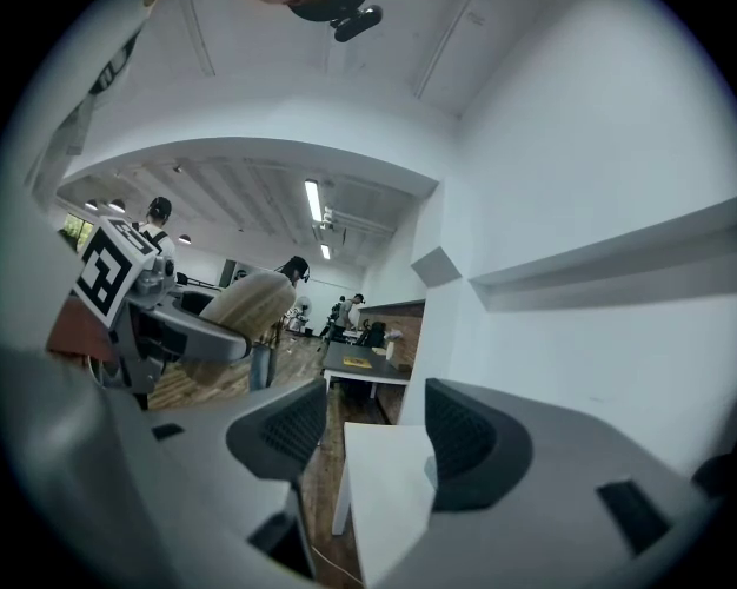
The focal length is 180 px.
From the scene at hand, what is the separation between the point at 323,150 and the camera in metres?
0.937

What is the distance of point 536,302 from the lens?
56.0cm

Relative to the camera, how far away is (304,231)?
15.432 ft

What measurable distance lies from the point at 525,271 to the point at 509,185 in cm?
41.7

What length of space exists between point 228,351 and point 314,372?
3.293 metres

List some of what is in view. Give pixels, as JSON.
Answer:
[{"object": "table", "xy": [384, 487]}]

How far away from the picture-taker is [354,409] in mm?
2042

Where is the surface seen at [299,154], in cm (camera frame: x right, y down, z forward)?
(-48.1, -95.8, 99.0)

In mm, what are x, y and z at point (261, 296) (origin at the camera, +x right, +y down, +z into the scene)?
(-106, 2, 161)

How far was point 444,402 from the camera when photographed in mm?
74

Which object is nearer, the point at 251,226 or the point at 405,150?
the point at 405,150

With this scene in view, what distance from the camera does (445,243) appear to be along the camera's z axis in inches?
33.90

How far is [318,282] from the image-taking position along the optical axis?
4.627 meters

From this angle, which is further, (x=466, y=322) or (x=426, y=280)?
(x=426, y=280)

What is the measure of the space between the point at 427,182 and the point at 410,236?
1093 mm

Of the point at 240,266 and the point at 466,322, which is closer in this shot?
the point at 466,322

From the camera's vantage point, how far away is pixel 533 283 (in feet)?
1.915

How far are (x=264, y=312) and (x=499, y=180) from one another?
1.084 m
